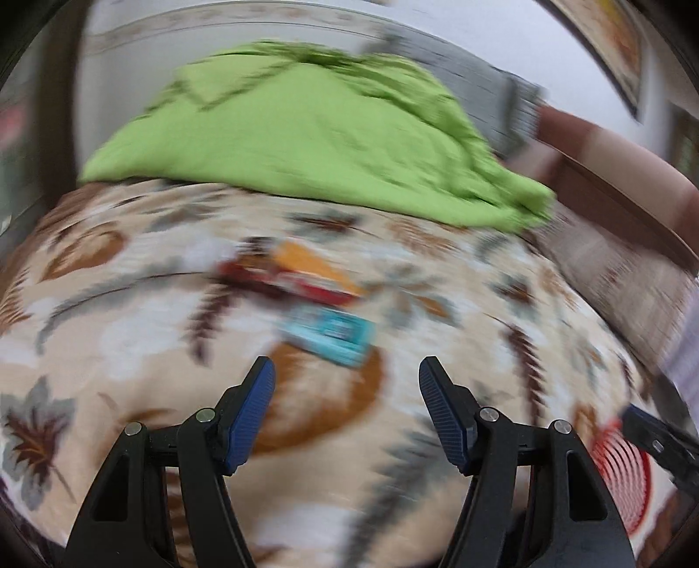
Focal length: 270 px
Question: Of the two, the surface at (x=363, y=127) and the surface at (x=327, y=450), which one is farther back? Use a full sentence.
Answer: From the camera's viewpoint, the farther of the surface at (x=363, y=127) and the surface at (x=327, y=450) is the surface at (x=363, y=127).

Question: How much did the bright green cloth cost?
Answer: Can't tell from the photo.

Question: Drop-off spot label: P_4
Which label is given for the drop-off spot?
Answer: The drop-off spot is labelled P_4.

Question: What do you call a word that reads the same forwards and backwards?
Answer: A palindrome.

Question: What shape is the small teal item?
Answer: The small teal item is roughly rectangular.

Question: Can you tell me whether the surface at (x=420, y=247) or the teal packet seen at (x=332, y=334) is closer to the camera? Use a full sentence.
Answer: Of the surface at (x=420, y=247) and the teal packet seen at (x=332, y=334), the lower depth value goes to the teal packet seen at (x=332, y=334).

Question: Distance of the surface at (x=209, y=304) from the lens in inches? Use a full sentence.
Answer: The estimated depth of the surface at (x=209, y=304) from the camera is 10.2 inches.

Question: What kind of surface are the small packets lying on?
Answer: They are lying on a bed covered with a leaf-patterned sheet.

